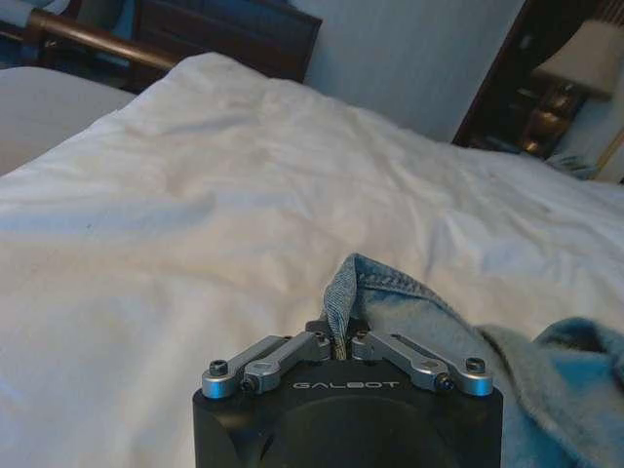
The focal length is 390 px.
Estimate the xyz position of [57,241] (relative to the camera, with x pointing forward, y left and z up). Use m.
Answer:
(0.260, 0.174, -0.002)

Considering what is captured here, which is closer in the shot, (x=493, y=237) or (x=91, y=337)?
(x=91, y=337)

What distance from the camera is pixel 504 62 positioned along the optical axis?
3.099 metres

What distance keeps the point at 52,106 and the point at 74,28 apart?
0.434 metres

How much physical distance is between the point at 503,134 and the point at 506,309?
3.128 m

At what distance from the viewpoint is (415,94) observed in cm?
329.1

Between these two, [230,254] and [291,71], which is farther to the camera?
[291,71]

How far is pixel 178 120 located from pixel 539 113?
2.278 m

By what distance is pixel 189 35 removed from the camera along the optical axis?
2.466m

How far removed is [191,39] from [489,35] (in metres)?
2.360

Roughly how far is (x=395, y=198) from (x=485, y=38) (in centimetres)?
327.6

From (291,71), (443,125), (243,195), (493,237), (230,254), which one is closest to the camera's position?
(230,254)

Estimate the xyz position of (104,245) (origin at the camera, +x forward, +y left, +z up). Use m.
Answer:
(0.279, 0.151, -0.005)

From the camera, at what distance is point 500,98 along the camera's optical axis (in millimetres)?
3143

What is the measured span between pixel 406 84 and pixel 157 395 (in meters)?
3.454

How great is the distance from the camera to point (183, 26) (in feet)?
7.998

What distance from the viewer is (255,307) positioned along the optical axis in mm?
292

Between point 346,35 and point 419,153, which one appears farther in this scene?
point 346,35

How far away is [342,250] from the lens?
1.396 ft

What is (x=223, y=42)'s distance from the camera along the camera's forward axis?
2508 millimetres

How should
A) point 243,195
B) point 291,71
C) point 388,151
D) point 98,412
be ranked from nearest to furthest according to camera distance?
point 98,412 → point 243,195 → point 388,151 → point 291,71

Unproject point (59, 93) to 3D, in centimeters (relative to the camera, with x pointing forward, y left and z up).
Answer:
(102.4, 67.8, 39.2)

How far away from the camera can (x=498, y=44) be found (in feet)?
10.353
